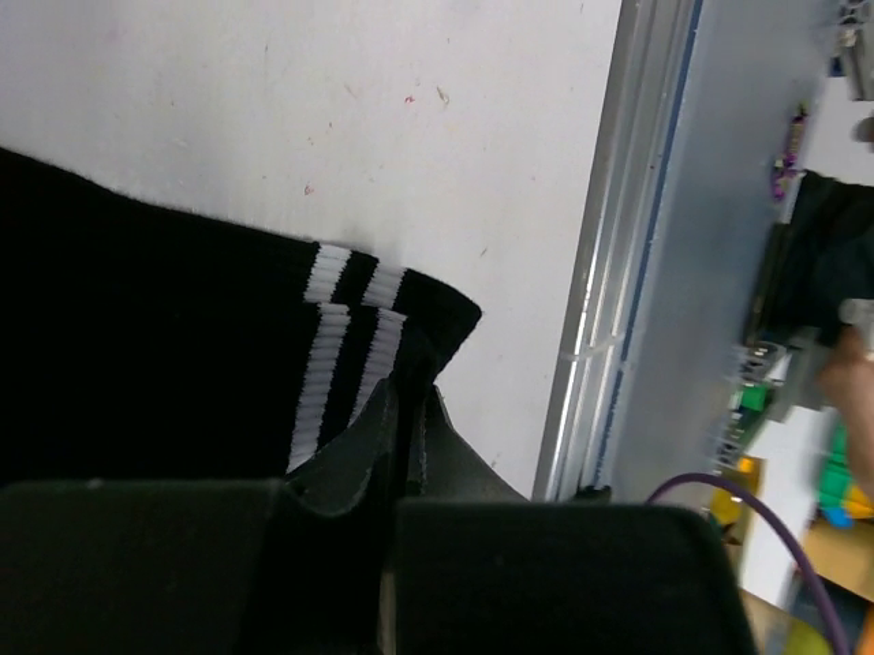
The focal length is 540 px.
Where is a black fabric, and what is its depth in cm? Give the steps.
Position in the image: (826, 269)
Opposite edges: (815, 326), (850, 185)
Apparent size = √((850 − 815)² + (326 − 185)²) = 145 px
Real size ≈ 24.3 cm
Depth = focal length × real size ÷ apparent size = 540 × 24.3 ÷ 145 = 90.5 cm
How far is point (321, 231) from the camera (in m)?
0.14
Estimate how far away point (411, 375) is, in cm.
13.9
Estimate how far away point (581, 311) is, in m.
0.28
